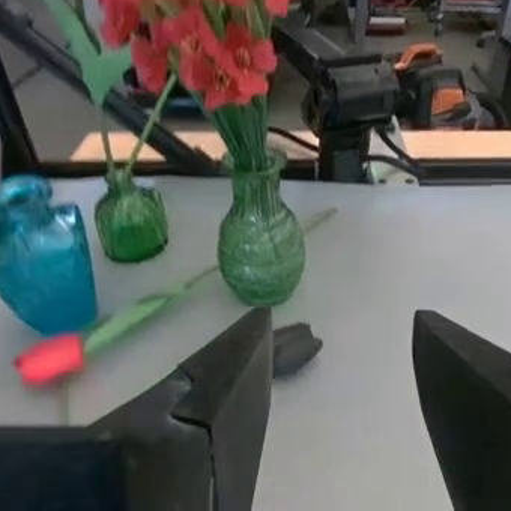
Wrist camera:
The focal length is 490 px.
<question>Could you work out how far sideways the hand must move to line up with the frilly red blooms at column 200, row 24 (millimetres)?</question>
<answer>Maybe 60 millimetres left.</answer>
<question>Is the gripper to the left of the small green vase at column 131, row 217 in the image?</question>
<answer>Nope</answer>
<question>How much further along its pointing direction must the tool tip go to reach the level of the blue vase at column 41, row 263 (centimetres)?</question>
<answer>Roughly 22.1 centimetres ahead of the tips.</answer>
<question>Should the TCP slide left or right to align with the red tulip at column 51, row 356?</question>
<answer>Left, judging by the image.</answer>
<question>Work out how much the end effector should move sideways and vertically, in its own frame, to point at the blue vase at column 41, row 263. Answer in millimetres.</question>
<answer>Go 197 millimetres left and 79 millimetres down.</answer>
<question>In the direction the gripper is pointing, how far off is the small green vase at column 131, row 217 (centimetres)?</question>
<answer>33.5 centimetres from the fingertips.</answer>
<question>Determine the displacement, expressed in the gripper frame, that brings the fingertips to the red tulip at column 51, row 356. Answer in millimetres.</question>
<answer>Shift 189 millimetres left, 142 millimetres down and 198 millimetres forward.</answer>
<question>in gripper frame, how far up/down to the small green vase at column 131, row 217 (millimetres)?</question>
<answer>Move 80 millimetres down.</answer>
